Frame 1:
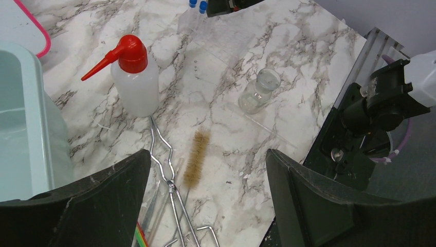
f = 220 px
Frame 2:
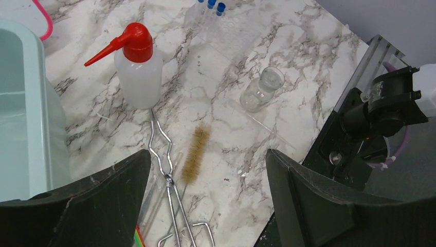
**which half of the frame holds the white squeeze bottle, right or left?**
left

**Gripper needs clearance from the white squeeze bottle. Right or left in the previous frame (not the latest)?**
right

